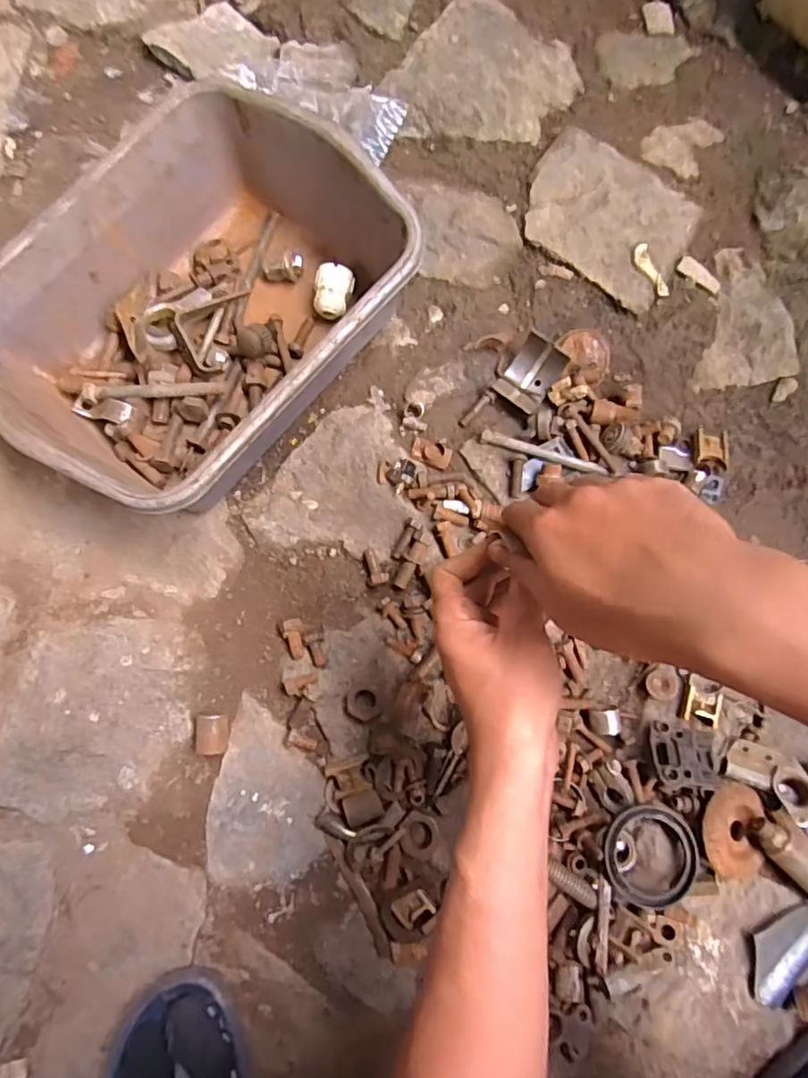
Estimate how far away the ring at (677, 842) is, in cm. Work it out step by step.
Edge pixels: (652, 805), (653, 909)
Real size ≈ 8.3 cm
Size in the image = √((653 - 652)² + (909 - 805)²) = 104 px
Focal length ≈ 600 px
Distance = focal length · real size / size in the image = 600 · 8.3 / 104 = 47.9 cm
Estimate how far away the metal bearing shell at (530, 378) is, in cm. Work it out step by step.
Edge pixels: (553, 343), (510, 403)
Real size ≈ 7.1 cm
Size in the image = √((553 - 510)² + (403 - 343)²) = 74 px
Distance = focal length · real size / size in the image = 600 · 7.1 / 74 = 57.6 cm
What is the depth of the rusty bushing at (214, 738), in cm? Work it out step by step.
Edge pixels: (211, 714), (211, 757)
Real size ≈ 3.6 cm
Size in the image = 757 - 714 = 43 px
Distance = focal length · real size / size in the image = 600 · 3.6 / 43 = 50.2 cm
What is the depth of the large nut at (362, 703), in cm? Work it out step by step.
Edge pixels: (343, 708), (381, 708)
Real size ≈ 3.1 cm
Size in the image = 381 - 343 = 38 px
Distance = focal length · real size / size in the image = 600 · 3.1 / 38 = 48.9 cm
